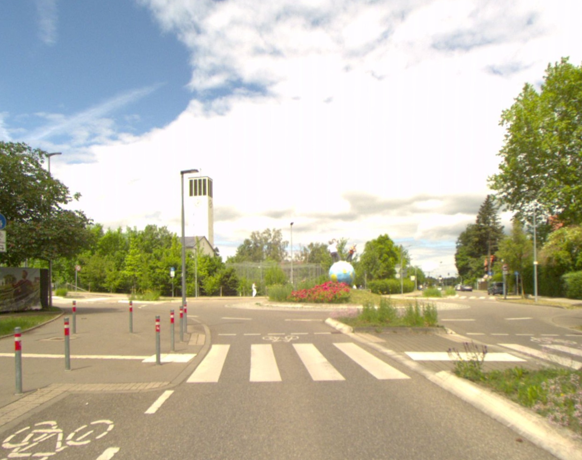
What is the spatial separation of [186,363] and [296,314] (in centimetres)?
1235

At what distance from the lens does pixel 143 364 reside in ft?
27.5

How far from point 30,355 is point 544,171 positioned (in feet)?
147

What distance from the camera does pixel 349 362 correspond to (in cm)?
830

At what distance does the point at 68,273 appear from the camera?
5207 cm

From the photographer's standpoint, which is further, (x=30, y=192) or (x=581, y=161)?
(x=581, y=161)

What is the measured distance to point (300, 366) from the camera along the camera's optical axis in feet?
26.6

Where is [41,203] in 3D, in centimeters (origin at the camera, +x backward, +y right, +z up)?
(-1823, -1049, 103)

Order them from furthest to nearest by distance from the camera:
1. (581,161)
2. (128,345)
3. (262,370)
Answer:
(581,161), (128,345), (262,370)

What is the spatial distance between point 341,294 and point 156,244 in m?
39.7

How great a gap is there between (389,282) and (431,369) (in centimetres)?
5223

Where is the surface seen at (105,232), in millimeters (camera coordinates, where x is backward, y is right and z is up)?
(-55197, -23738, -502)

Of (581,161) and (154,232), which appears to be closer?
(581,161)

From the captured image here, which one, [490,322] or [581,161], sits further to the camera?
[581,161]

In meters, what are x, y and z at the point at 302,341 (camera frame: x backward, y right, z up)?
(-11.39, 0.33, -3.09)

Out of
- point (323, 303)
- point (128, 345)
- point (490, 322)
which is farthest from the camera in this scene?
point (323, 303)

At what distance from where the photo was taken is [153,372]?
7609 mm

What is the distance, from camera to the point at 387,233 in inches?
2539

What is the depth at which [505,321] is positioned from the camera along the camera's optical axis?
1738 centimetres

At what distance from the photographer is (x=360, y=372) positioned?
7.46 metres

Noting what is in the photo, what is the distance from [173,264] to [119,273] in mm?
8260

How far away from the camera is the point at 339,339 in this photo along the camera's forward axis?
11.8 meters

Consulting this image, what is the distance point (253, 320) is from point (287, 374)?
10.3m
